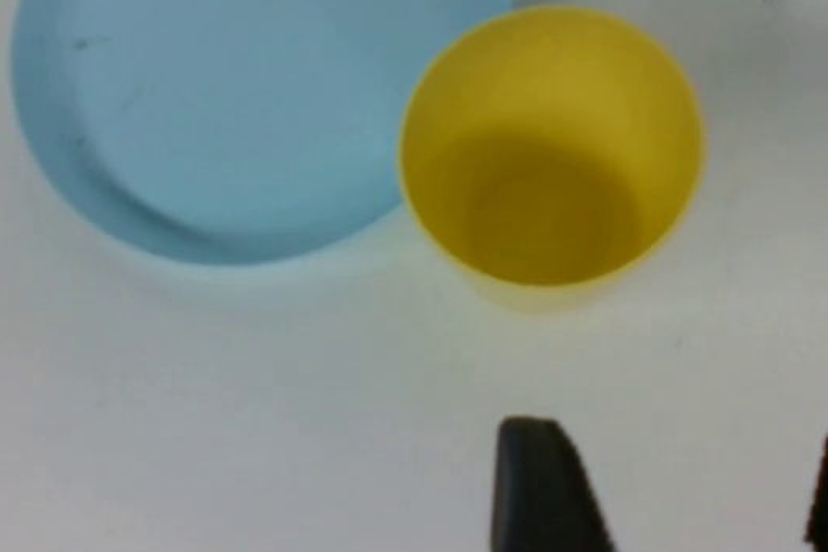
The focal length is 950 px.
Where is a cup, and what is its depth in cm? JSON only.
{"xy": [548, 147], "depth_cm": 32.8}
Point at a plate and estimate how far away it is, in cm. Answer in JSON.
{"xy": [246, 38], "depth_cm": 37.6}
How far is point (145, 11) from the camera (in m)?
0.389
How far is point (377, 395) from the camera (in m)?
0.330
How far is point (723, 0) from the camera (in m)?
0.342
